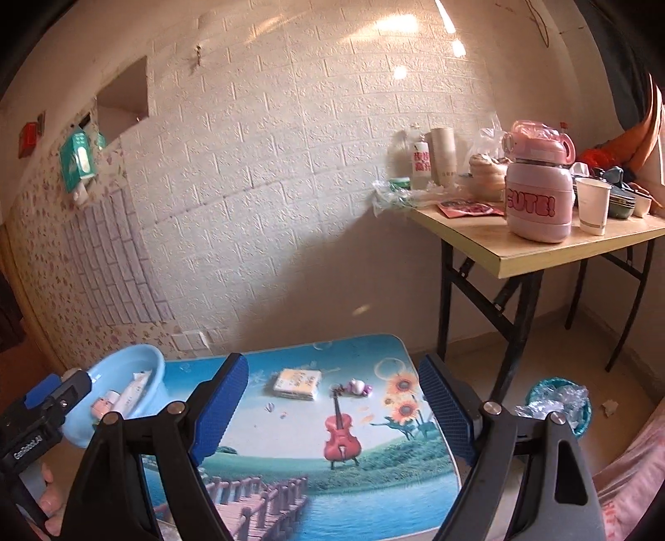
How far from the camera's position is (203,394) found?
78 millimetres

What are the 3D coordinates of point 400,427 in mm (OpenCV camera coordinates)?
(84, 179, 279)

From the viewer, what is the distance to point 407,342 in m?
1.012

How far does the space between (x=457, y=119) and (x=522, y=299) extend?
0.641 metres

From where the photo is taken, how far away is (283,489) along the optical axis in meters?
0.218

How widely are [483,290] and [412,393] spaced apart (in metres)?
0.801

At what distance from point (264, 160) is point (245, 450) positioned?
0.744m

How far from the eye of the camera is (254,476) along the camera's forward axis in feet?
0.774

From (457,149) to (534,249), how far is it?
2.078 feet

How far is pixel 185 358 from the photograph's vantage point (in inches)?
40.29

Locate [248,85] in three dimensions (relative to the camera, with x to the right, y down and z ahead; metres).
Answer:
(-0.263, -0.623, 0.578)

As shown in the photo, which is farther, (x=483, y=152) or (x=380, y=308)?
(x=380, y=308)

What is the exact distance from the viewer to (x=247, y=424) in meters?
0.317

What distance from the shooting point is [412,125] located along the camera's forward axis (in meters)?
0.637

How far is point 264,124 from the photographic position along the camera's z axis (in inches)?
25.38

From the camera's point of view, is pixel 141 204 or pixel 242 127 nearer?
pixel 242 127

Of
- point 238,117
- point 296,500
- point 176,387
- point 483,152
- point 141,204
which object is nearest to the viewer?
point 296,500

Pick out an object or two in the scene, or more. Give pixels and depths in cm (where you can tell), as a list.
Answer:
- light blue basin (146, 362): 37.0 cm
- tiny pink toy (358, 387): 33.6 cm
- yellow folding table (536, 245): 24.3 cm
- pink jug (538, 195): 21.7 cm
- teal waste bin (557, 401)
- small yellow box (297, 383): 35.7 cm
